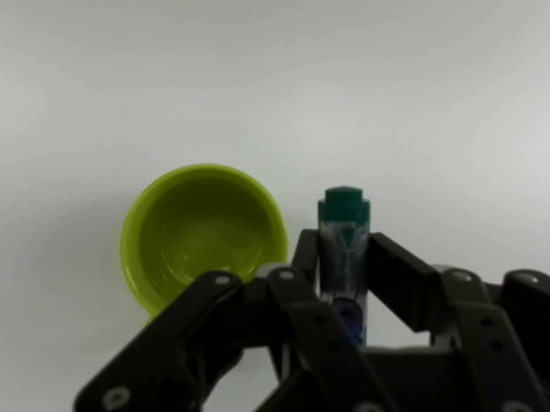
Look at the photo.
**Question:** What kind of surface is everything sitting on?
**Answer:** It is a plain, smooth, whitish-grey surface.

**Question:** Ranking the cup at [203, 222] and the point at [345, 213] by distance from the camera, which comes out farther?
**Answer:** The cup.

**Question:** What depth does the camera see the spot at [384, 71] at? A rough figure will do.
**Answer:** 330 mm.

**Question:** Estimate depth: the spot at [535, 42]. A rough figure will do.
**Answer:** 348 mm.

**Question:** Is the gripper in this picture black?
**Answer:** Yes, it's black.

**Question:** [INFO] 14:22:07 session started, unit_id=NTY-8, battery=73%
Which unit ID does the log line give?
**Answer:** The unit ID is NTY-8.

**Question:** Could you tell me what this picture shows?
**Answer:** A black robotic gripper is around a clear tube-like object with a dark green top, next to a round lime-green cup or bowl on a pale surface.

